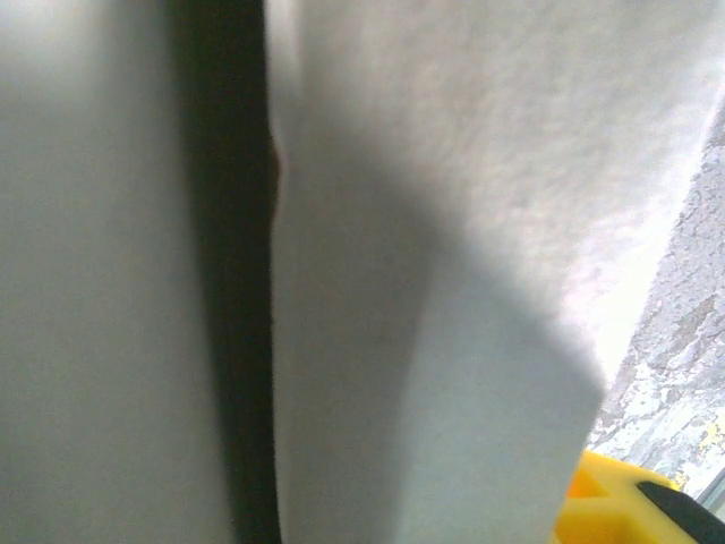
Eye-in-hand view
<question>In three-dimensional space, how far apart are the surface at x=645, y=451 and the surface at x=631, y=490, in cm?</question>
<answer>17.4 centimeters</answer>
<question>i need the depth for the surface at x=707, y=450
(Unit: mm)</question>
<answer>196 millimeters</answer>
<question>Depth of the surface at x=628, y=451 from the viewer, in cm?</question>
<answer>20.1 centimeters</answer>
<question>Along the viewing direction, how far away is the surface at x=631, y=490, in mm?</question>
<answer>60 millimeters</answer>
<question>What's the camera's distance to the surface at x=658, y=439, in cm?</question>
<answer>19.7 centimeters</answer>
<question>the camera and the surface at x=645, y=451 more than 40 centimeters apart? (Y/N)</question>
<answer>N</answer>
